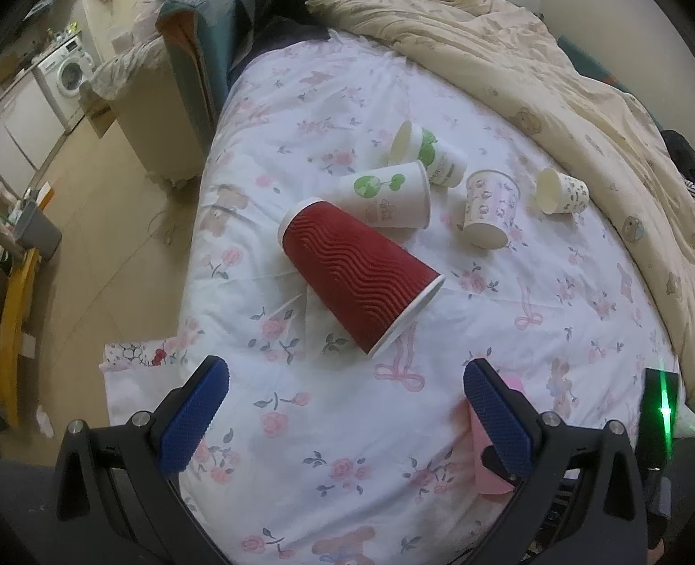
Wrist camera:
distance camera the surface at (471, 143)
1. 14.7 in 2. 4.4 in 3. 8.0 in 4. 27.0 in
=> 1. 14.7 in
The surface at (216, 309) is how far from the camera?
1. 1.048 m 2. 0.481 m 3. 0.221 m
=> 3. 0.221 m
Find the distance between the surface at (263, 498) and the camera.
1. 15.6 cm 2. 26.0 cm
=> 1. 15.6 cm
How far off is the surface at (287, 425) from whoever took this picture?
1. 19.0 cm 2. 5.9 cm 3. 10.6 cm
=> 1. 19.0 cm
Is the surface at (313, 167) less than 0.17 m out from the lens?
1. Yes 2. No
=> 2. No
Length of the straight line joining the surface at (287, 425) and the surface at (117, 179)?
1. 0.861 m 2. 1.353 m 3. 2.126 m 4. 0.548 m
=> 2. 1.353 m
